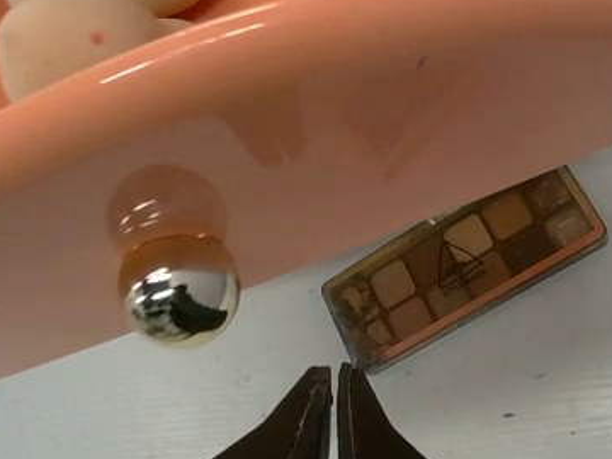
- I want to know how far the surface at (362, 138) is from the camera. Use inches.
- 4.2 in
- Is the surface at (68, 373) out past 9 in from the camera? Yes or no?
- Yes
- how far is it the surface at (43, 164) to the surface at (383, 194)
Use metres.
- 0.059 m
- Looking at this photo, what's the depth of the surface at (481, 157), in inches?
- 4.8 in
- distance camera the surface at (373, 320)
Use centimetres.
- 31.8 cm
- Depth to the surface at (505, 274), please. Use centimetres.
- 29.2 cm
